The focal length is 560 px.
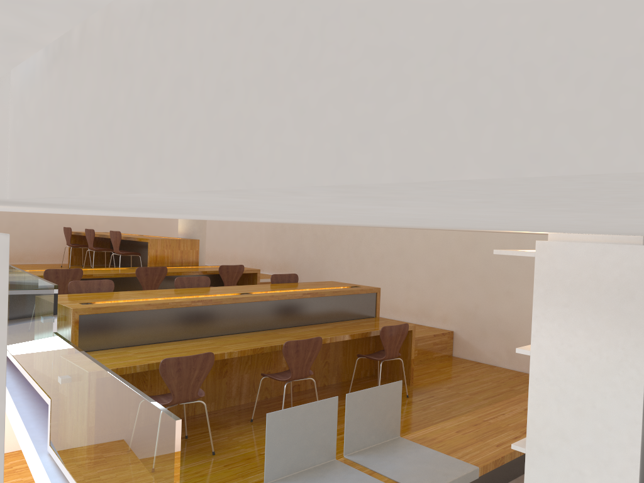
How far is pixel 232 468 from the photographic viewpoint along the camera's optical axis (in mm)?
3504

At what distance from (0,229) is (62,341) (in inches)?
284

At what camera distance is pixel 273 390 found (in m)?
5.00

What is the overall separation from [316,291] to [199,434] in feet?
6.04

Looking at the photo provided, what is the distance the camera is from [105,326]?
399cm

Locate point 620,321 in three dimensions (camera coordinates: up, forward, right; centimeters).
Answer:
(-24, 165, 88)

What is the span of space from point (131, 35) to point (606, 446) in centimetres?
184

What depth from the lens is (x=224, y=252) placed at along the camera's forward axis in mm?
10794

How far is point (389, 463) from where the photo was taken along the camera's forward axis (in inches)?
113

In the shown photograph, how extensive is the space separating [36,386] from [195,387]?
135 centimetres

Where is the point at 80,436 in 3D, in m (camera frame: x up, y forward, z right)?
(-1.11, 3.18, -1.38)

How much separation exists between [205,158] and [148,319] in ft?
13.9

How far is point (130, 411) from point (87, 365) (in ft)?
2.27

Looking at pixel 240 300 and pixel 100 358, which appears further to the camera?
pixel 240 300

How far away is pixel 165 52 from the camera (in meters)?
0.24

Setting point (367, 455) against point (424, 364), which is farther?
point (424, 364)

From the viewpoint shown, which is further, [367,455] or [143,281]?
[143,281]

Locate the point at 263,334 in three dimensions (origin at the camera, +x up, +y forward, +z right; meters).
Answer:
(-0.80, 4.75, -0.50)

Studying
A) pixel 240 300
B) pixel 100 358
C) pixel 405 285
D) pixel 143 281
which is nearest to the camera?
pixel 100 358

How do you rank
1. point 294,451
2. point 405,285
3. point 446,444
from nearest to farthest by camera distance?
point 294,451 < point 446,444 < point 405,285

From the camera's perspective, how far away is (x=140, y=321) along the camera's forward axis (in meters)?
4.17

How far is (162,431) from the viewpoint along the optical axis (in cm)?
227

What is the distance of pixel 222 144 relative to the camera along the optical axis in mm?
208
